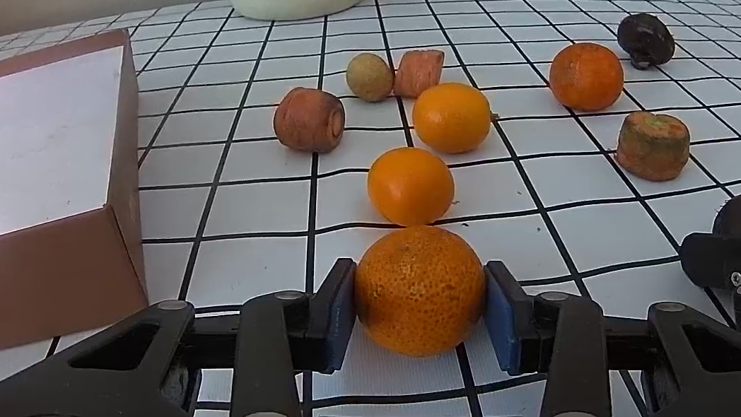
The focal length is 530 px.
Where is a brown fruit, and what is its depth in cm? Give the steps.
Pixel: (309, 119)
Edge pixels: (273, 115), (344, 124)
Span in pixels = sqrt((344 - 273)^2 + (124 - 115)^2) = 72 px
Actual span ≈ 3.4 cm
Distance = focal length * actual span / span in pixels = 530 * 3.4 / 72 = 25.0 cm
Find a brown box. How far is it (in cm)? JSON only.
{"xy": [50, 172], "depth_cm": 23.1}
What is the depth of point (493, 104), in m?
0.299
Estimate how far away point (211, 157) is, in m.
0.252
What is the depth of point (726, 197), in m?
0.217
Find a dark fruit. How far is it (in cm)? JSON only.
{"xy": [643, 35], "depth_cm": 33.1}
